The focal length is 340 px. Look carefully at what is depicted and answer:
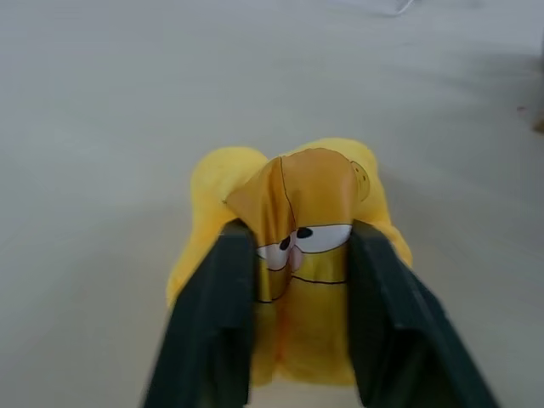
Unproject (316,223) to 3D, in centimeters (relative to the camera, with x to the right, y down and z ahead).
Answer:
(1.1, 0.4, 7.8)

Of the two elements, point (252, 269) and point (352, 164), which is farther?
point (352, 164)

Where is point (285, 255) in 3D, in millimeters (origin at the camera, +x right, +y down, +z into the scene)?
(3, 12, 79)

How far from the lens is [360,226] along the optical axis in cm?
8.1

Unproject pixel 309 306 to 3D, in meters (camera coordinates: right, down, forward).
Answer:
(0.009, 0.024, 0.080)

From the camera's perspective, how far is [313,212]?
79mm

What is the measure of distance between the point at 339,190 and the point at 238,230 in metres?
0.026

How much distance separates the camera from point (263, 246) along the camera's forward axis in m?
0.078

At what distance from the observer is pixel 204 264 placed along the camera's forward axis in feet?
0.226

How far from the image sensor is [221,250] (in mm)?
71

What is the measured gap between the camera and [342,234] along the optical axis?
0.255ft

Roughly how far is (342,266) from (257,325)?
0.025 metres

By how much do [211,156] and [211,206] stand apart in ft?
0.089

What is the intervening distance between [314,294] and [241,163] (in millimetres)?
52

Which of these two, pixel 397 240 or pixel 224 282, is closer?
pixel 224 282

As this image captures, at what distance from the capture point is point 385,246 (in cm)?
7.2

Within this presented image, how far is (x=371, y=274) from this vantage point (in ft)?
0.217

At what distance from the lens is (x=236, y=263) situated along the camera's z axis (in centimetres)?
6.8
